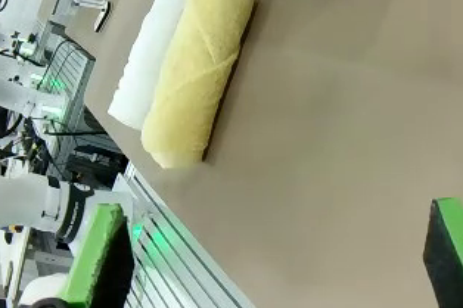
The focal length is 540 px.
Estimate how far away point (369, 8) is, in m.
0.464
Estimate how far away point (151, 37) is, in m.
0.704
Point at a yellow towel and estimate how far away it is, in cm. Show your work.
Position in the image: (205, 42)
Edge pixels: (164, 63), (225, 84)
Apparent size = sqrt((225 - 164)^2 + (84 - 63)^2) = 65 px
Physical size ≈ 7.5 cm
Depth = focal length * physical size / apparent size = 540 * 7.5 / 65 = 62.3 cm
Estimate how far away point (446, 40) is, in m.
0.381
